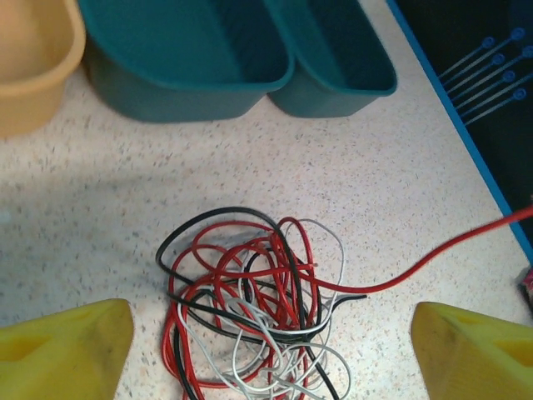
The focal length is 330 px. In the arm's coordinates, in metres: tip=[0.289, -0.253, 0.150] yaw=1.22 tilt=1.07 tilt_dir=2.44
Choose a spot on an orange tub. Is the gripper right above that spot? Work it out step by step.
Orange tub: pixel (42, 32)
Where the gripper would land: (149, 345)
Offset right in the image ≈ -0.114 m
Offset up in the image ≈ 0.193 m
Image right, in the arm's axes = (cos(yaw), sin(yaw)) = (cos(1.22), sin(1.22)) = (0.344, 0.939)
Image up, in the arm's axes = (-sin(yaw), cos(yaw)) = (-0.939, 0.344)
Move = offset right × image right + offset up × image up = -0.114 × (0.344, 0.939) + 0.193 × (-0.939, 0.344) = (-0.220, -0.041) m
New position = tip + move = (0.289, -0.253) + (-0.220, -0.041) = (0.069, -0.294) m
Length of the move = √((-0.220)² + (-0.041)²) = 0.224 m
Lined up (within 0.02 m)? 0.224 ≥ 0.02, so no
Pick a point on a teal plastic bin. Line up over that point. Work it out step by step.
Teal plastic bin: pixel (167, 60)
Where the gripper would land: (149, 345)
Offset right in the image ≈ -0.029 m (as if seen from straight overhead; perspective puts the point's pixel right of the landing spot)
Offset up in the image ≈ 0.230 m
Image right, in the arm's axes = (cos(yaw), sin(yaw)) = (cos(1.22), sin(1.22)) = (0.344, 0.939)
Image up, in the arm's axes = (-sin(yaw), cos(yaw)) = (-0.939, 0.344)
Move = offset right × image right + offset up × image up = -0.029 × (0.344, 0.939) + 0.230 × (-0.939, 0.344) = (-0.226, 0.052) m
New position = tip + move = (0.289, -0.253) + (-0.226, 0.052) = (0.063, -0.201) m
Length of the move = √((-0.226)² + 0.052²) = 0.232 m
Already lined up (within 0.02 m)? 0.232 ≥ 0.02, so no
